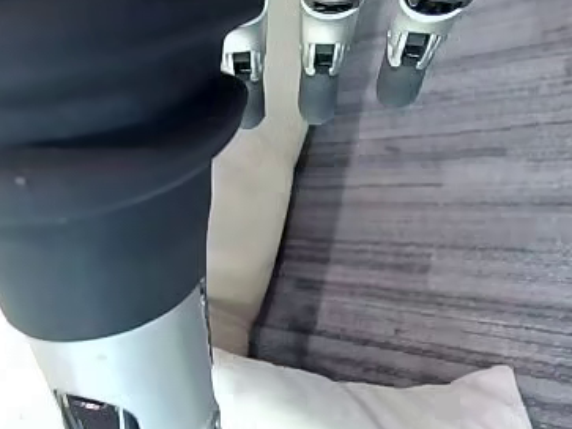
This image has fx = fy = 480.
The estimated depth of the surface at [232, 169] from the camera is 49.8 centimeters.
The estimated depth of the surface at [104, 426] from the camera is 6.0 centimeters.
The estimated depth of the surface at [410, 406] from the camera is 37.8 centimeters.
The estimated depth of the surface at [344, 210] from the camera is 54.7 centimeters.
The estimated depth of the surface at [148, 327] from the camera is 5.8 centimeters.
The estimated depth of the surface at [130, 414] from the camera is 6.1 centimeters.
